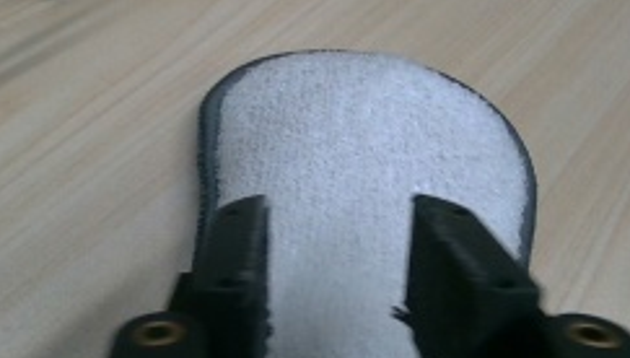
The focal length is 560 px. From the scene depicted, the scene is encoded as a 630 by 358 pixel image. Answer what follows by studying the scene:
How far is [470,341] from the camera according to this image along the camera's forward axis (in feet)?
0.247

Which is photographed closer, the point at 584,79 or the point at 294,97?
the point at 294,97

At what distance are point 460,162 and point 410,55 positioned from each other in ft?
0.168

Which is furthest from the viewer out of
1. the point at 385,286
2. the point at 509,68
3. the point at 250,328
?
the point at 509,68

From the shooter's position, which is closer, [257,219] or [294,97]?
[257,219]

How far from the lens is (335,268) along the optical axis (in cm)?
14.1

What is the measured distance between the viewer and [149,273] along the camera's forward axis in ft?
0.472

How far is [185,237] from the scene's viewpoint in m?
0.151

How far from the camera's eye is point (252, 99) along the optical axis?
0.563ft

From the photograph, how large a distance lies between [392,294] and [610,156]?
0.360 feet

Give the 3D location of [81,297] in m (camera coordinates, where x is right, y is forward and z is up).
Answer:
(-0.058, 0.137, -0.030)

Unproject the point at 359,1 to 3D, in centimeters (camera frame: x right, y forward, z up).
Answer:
(1.6, 21.6, 6.7)

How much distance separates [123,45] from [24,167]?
0.173 feet

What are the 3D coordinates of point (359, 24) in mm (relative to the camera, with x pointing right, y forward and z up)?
(16, 209, 56)

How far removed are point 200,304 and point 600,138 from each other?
17.9 centimetres

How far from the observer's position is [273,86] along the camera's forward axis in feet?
0.575

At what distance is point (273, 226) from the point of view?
0.476 ft

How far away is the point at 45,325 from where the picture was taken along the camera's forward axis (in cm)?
13.2

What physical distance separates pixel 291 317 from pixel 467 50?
5.23 inches

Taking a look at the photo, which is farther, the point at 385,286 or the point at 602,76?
the point at 602,76

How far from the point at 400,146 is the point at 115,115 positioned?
86 millimetres

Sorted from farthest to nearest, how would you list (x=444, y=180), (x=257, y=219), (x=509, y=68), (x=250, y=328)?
1. (x=509, y=68)
2. (x=444, y=180)
3. (x=257, y=219)
4. (x=250, y=328)

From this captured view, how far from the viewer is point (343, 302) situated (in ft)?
0.440
